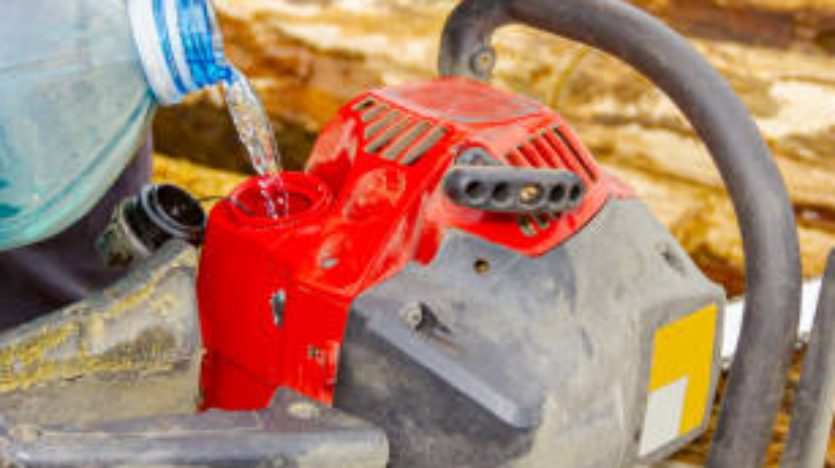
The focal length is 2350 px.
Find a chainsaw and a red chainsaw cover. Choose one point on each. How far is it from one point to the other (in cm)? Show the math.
Chainsaw: at (458, 344), depth ≈ 101.4 cm
Red chainsaw cover: at (368, 227), depth ≈ 106.0 cm
Offset in the image plane ≈ 6.4 cm
Depth offset = 106.0 - 101.4 = 4.6 cm
Straight-line distance = √(offset in the image plane² + depth offset²) = √(6.4² + 4.6²) = 7.9 cm
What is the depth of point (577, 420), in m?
1.017
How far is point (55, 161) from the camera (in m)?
1.156
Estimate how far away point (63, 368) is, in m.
1.082
